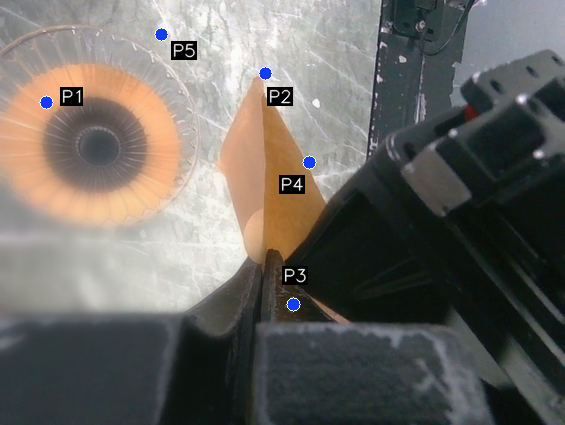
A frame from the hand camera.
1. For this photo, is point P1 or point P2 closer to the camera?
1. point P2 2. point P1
2.
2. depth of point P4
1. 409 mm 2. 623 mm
1.
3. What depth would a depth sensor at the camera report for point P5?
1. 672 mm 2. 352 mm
2.
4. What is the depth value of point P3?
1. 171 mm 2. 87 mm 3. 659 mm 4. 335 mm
2.
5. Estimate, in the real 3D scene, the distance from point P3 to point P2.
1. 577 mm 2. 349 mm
2.
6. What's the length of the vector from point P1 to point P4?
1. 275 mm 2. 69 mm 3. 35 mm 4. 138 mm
1.
